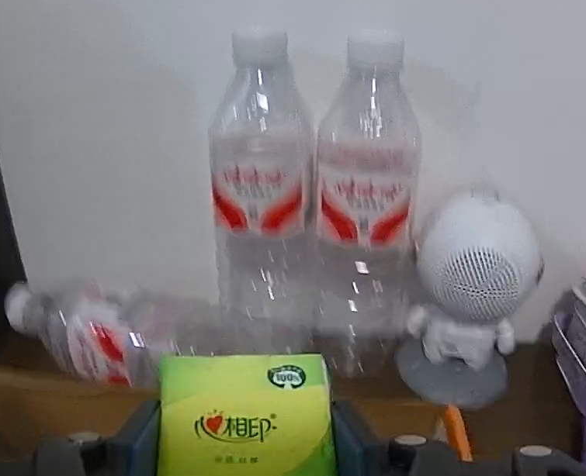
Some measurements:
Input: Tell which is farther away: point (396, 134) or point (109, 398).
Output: Point (396, 134).
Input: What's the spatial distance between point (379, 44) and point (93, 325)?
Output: 9.5 inches.
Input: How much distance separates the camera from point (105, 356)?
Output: 13.5 inches.
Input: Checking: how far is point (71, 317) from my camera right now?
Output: 13.9 inches.
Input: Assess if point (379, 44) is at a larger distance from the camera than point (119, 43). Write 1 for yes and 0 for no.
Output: 0
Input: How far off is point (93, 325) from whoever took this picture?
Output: 13.7 inches.
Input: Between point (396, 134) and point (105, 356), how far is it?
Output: 8.7 inches.
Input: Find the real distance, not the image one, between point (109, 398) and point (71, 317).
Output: 3.7 inches.
